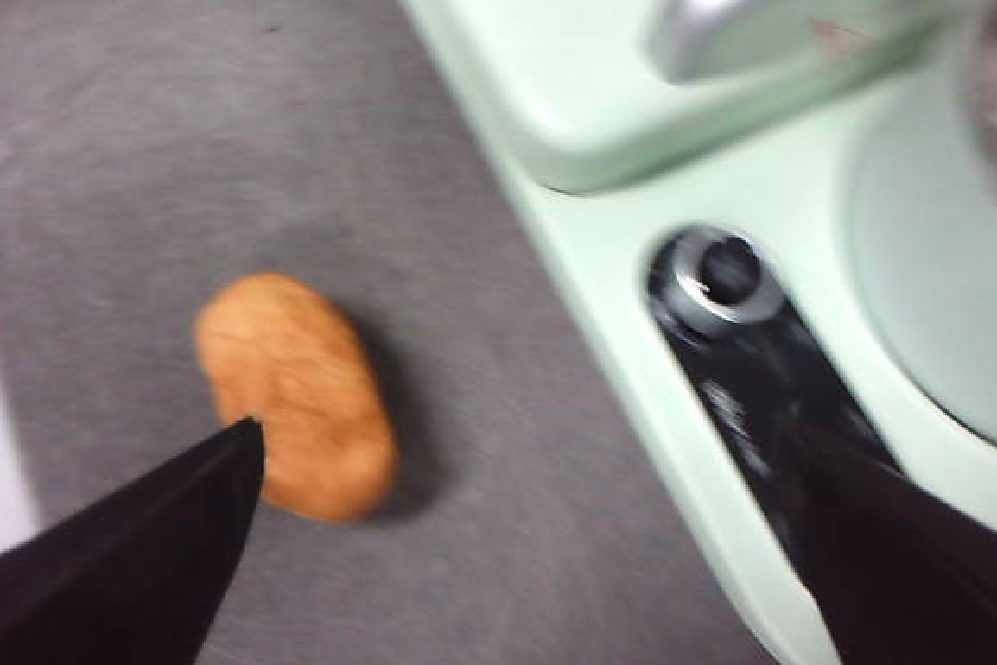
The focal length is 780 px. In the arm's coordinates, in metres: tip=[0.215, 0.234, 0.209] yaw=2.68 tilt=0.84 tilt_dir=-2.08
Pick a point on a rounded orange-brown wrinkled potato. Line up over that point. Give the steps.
Rounded orange-brown wrinkled potato: at (294, 392)
Going straight down, the gripper lands at: (488, 559)
Offset right in the picture ≈ -0.066 m
Offset up in the picture ≈ 0.044 m
Picture right, in the arm's axes = (cos(yaw), sin(yaw)) = (cos(2.68), sin(2.68)) = (-0.895, 0.445)
Picture up, in the arm's axes = (-sin(yaw), cos(yaw)) = (-0.445, -0.895)
Move = offset right × picture right + offset up × picture up = -0.066 × (-0.895, 0.445) + 0.044 × (-0.445, -0.895) = (0.039, -0.069) m
Target = tip + move = (0.215, 0.234) + (0.039, -0.069) = (0.254, 0.165) m
Distance to move = √(0.039² + (-0.069)²) = 0.079 m
Lined up to begin with (within 0.02 m)? 0.079 ≥ 0.02, so no
